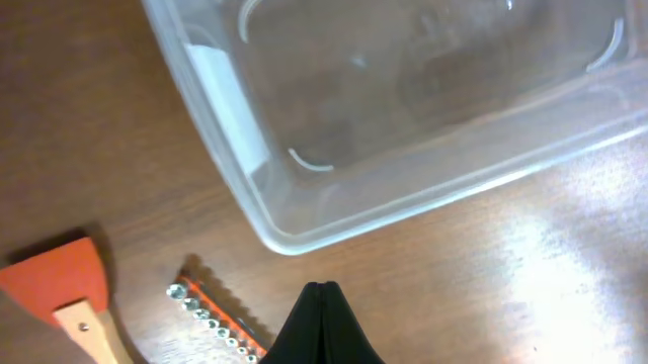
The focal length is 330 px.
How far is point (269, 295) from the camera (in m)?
0.314
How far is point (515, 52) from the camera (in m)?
0.257
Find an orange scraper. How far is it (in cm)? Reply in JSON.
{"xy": [55, 283], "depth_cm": 29.4}
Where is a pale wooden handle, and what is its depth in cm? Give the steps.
Position in the image: (91, 330)
Edges: (81, 346), (113, 323)
Span in pixels = √((113 - 81)² + (346 - 323)²) = 39 px
Physical span ≈ 3.5 cm
Distance from the camera = focal length · physical span / span in pixels = 330 · 3.5 / 39 = 29.6 cm
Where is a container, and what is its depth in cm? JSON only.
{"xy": [377, 106], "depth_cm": 26.8}
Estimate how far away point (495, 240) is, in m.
0.299
